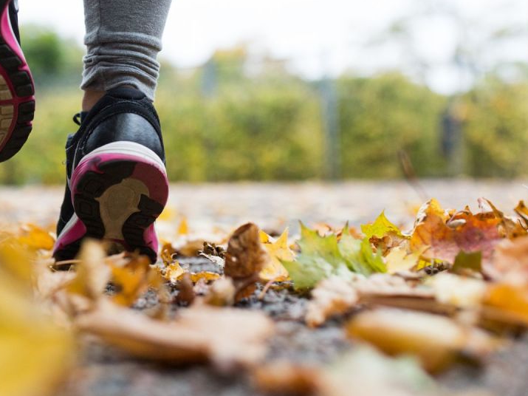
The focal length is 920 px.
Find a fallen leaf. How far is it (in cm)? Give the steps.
Position in the image: (184, 334)
Edge pixels: (77, 326), (266, 340)
Size in pixels = √((266 − 77)² + (340 − 326)²) = 190 px
True size ≈ 12.0 cm
Distance = focal length × true size ÷ size in pixels = 920 × 12.0 ÷ 190 = 58.1 cm
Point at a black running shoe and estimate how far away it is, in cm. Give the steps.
Position in the image: (114, 176)
Edge pixels: (103, 239), (129, 88)
Size in pixels = √((129 − 103)² + (239 − 88)²) = 153 px
True size ≈ 14.3 cm
Distance = focal length × true size ÷ size in pixels = 920 × 14.3 ÷ 153 = 86.0 cm
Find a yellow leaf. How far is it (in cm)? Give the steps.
Position in the image: (419, 337)
Edge pixels: (345, 325), (493, 348)
Size in pixels = √((493 − 345)² + (348 − 325)²) = 150 px
True size ≈ 9.2 cm
Distance = focal length × true size ÷ size in pixels = 920 × 9.2 ÷ 150 = 56.4 cm
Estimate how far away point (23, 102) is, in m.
0.911
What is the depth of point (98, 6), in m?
0.948
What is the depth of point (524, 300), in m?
0.609
